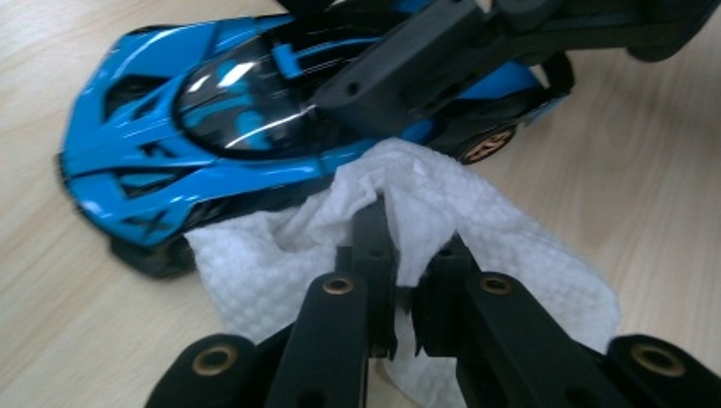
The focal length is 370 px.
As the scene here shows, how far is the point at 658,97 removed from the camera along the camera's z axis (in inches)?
6.69

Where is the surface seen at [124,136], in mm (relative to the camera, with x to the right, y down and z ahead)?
(-61, -17, 95)

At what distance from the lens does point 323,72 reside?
0.096 metres

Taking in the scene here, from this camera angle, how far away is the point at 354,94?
80 millimetres

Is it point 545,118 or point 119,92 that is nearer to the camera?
point 119,92

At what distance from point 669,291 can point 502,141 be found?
0.254 ft

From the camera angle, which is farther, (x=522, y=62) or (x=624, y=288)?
(x=624, y=288)

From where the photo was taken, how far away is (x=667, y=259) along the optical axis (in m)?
0.132

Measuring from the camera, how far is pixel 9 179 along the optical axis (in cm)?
10.6

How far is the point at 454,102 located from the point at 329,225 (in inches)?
2.08

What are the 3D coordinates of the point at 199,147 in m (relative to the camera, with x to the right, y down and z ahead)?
(-0.041, -0.015, 0.094)

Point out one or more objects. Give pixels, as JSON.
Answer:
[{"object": "white wet wipe", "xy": [476, 247]}]

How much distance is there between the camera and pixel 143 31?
0.340 ft

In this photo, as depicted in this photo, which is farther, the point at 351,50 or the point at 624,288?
the point at 624,288

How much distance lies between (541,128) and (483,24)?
0.299 feet

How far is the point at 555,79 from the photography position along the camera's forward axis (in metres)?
0.111

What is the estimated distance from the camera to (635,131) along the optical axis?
157mm

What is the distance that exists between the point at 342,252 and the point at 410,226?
15mm
